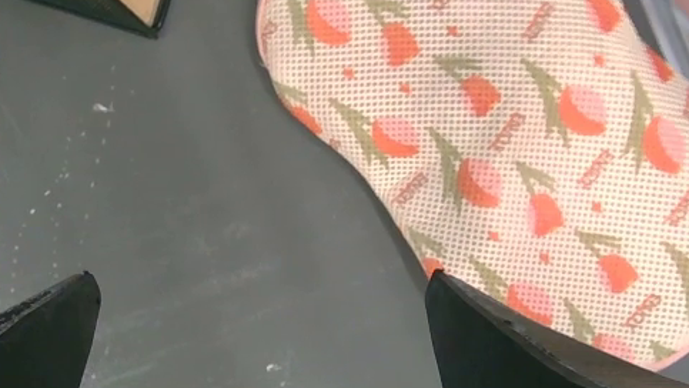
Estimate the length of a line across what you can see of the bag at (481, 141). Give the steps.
Real size ~ 15.5 cm
Opposite edges: (390, 213), (632, 25)
Apparent size = sqrt((632 - 390)**2 + (213 - 25)**2) = 306 px
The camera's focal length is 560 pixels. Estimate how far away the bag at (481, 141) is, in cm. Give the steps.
Distance from the camera = focal length * real size / apparent size = 560 * 15.5 / 306 = 28.4 cm
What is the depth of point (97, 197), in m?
0.360
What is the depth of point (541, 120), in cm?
28.5
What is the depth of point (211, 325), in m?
0.360
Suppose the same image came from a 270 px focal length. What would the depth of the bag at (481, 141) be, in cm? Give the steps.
Distance from the camera = focal length * real size / apparent size = 270 * 15.5 / 306 = 13.7 cm
